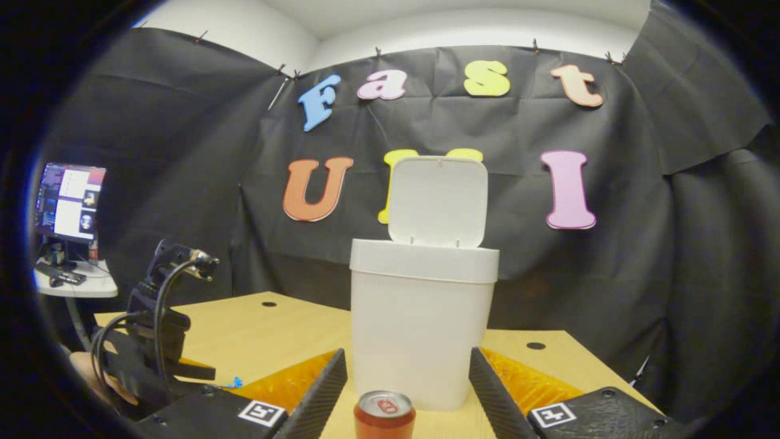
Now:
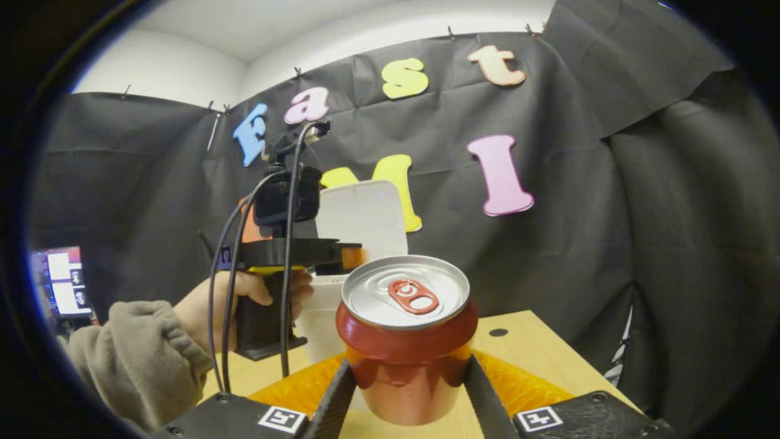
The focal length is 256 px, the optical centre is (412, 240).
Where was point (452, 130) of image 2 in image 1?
[527, 137]
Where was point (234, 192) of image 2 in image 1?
[288, 153]
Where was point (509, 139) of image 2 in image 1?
[582, 157]
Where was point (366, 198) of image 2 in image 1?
[451, 177]
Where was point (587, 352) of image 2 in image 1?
hidden
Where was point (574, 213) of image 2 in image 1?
[627, 241]
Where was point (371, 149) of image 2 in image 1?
[443, 139]
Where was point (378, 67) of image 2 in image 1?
[462, 63]
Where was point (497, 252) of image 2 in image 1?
[549, 264]
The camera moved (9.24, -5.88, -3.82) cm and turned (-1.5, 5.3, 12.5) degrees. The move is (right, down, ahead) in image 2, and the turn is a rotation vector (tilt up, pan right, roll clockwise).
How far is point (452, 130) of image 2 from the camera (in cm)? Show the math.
In image 1: (527, 137)
Lens distortion: too large to triangulate
Depth by eye ≈ 80.9 cm
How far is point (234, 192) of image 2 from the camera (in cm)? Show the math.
In image 1: (288, 153)
Lens distortion: too large to triangulate
Depth by eye ≈ 95.9 cm
